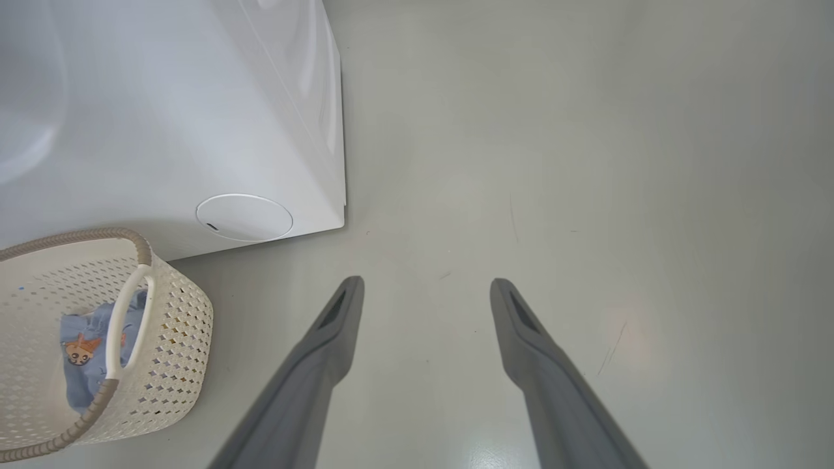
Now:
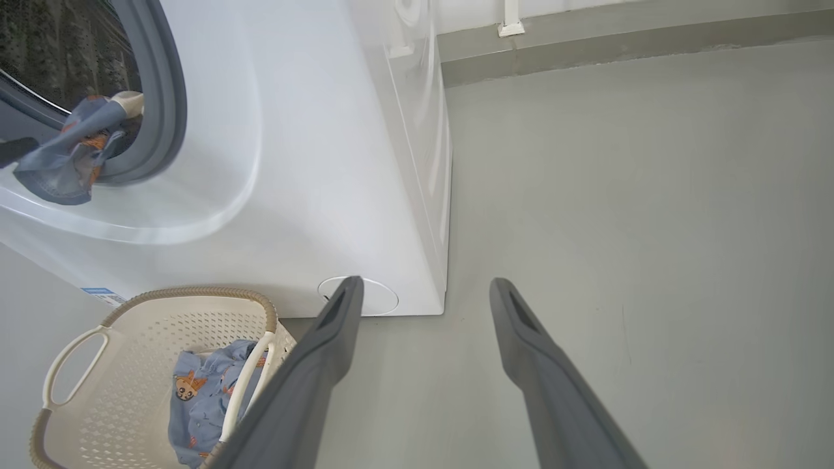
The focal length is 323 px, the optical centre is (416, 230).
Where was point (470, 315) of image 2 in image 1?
[373, 224]
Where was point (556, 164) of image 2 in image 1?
[449, 69]
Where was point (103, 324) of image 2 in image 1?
out of view
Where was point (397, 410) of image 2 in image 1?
[309, 323]
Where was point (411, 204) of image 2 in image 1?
[266, 92]
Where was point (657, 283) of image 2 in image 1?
[540, 169]
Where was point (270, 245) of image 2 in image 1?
[119, 167]
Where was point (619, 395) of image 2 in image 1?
[509, 268]
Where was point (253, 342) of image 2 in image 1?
[144, 291]
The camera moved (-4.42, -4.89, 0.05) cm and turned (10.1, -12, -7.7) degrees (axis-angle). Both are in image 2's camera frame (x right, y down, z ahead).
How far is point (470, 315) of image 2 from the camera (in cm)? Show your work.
Match in image 1: (373, 224)
Lens distortion: small
Corrected for the turn = (373, 224) rotated by (-10.1, 12, 7.7) degrees = (438, 280)
Disparity in y = 280 − 315 = -35 px
Pixels from centre = 280 − 230 = 50 px
Depth = (focal length × move down − pixels from centre × move ahead) / disparity = (323 × (-4.89) − 50 × 0.05) / (-35) = (-1579.47 − 2.5) / (-35) = -1581.97 / (-35) = 45.2 cm
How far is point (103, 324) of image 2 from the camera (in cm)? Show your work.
Match in image 1: out of view, so can't triangulate
Estimated depth ≈ 40.8 cm
